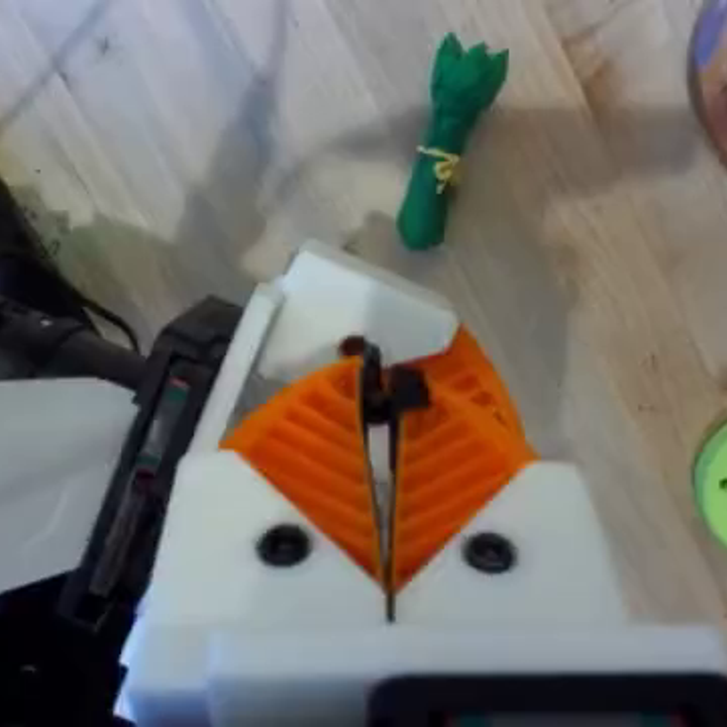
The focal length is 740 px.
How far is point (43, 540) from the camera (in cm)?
20.2
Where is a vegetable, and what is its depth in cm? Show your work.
Position in the image: (443, 122)
Edge pixels: (410, 246), (477, 43)
Size in the image = √((477 − 410)² + (246 − 43)²) = 214 px
Real size ≈ 9.7 cm
Distance = focal length × real size ÷ size in the image = 740 × 9.7 ÷ 214 = 33.5 cm
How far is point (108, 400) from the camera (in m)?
0.21
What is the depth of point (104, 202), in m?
0.40
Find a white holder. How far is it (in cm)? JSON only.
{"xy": [326, 293], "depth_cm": 21.5}
